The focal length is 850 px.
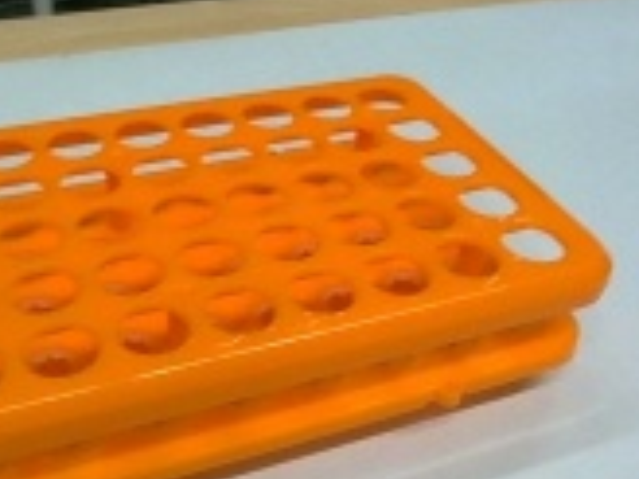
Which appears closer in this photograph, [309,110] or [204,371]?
[204,371]

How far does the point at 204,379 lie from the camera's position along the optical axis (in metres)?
0.20

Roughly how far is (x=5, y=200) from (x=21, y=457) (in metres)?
0.09

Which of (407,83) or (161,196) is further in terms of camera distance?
(407,83)

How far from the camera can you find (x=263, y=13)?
53.0 centimetres

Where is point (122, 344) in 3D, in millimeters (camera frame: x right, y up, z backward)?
(-48, -25, -202)

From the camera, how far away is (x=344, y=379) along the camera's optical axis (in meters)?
0.23

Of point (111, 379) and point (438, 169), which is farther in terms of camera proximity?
point (438, 169)

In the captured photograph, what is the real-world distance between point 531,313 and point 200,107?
0.13 meters

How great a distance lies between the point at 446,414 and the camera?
25.7cm

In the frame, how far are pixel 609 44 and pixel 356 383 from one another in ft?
1.11

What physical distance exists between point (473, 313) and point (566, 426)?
56 mm

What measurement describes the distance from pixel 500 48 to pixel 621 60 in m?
0.07

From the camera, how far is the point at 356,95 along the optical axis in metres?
0.31

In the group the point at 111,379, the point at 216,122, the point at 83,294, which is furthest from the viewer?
the point at 216,122

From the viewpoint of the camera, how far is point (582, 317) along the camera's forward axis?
30.0 cm

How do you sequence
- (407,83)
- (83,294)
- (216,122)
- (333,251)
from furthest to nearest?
(407,83) → (216,122) → (333,251) → (83,294)

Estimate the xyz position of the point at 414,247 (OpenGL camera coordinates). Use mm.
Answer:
(26, -2, -242)

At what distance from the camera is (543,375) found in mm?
275

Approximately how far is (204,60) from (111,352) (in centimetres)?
25.6

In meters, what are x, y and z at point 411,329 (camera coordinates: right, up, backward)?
(0.023, -0.023, -0.223)

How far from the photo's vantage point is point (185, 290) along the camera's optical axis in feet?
0.71

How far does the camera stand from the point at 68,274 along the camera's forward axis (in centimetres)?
22.0
